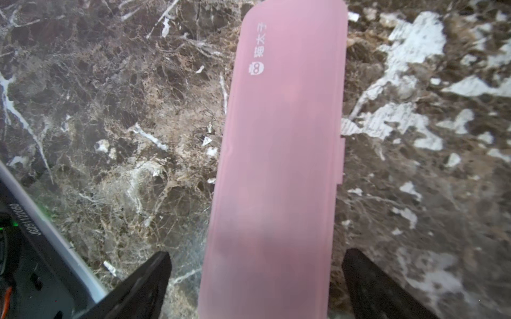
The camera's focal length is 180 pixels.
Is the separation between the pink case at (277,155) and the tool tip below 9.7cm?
Yes

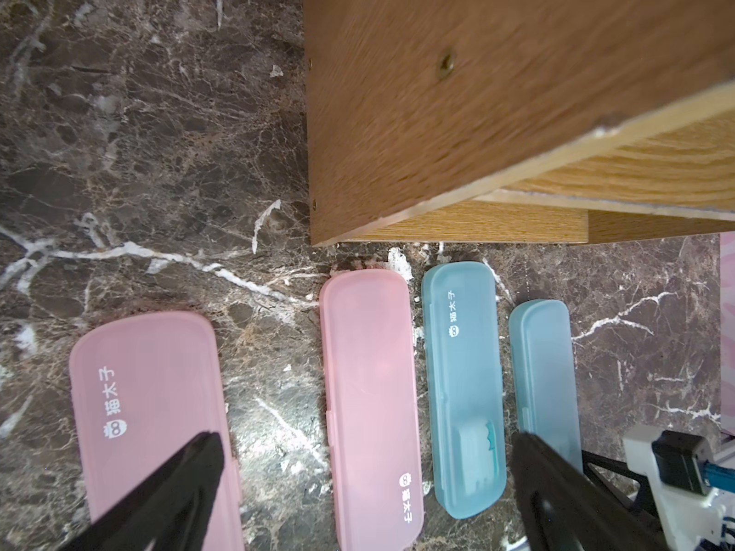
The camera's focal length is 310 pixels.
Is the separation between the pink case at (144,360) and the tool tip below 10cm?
No

